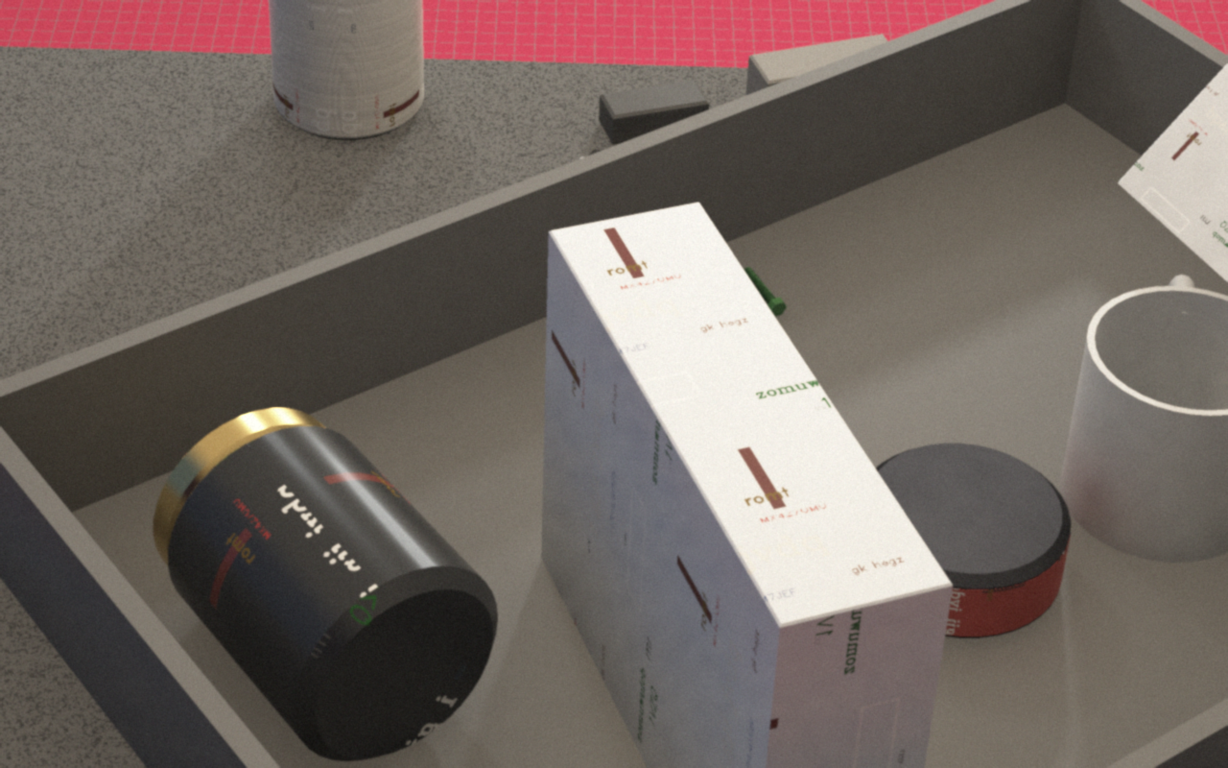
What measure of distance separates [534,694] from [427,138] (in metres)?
0.380

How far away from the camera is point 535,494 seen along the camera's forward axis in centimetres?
112.6

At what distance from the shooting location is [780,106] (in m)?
1.235

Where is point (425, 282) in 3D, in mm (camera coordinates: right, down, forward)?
(-80, -43, 1159)

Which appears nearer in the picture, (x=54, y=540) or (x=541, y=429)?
(x=54, y=540)

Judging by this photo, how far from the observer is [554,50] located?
9.194ft

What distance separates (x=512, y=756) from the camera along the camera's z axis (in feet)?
3.326

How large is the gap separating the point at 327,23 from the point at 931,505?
0.394 m

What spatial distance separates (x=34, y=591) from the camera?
104.9cm

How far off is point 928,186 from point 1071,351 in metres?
0.135

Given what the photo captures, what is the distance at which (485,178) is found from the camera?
1304mm

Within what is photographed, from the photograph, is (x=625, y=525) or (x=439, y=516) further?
(x=439, y=516)

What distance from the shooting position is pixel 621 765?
3.321 feet

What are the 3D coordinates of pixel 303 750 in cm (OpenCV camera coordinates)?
(-11.6, 13.6, 101.3)

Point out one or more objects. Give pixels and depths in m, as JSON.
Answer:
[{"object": "jar", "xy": [324, 584], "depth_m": 0.963}, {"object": "bolt", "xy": [767, 294], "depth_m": 1.227}]

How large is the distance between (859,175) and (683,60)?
1516 mm

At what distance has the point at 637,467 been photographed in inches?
37.26

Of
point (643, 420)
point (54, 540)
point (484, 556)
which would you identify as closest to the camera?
point (643, 420)
